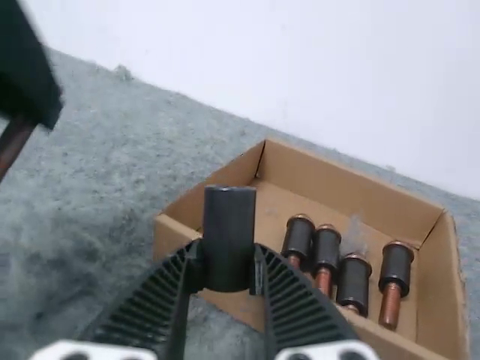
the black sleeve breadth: 1.8 cm.
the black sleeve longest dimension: 3.6 cm.
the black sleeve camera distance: 11.3 cm.
